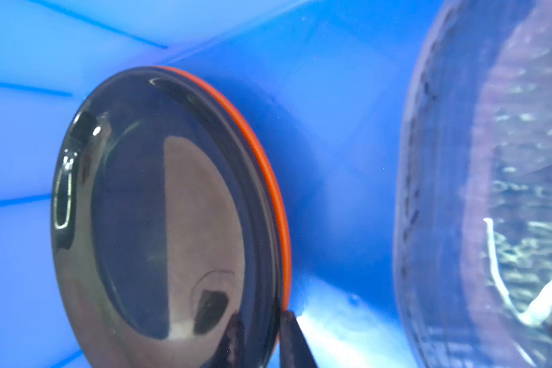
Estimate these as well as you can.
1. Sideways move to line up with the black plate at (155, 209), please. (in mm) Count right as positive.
-49
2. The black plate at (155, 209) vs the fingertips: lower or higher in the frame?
higher
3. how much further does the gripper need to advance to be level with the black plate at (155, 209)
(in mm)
50
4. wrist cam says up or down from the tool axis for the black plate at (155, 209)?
up
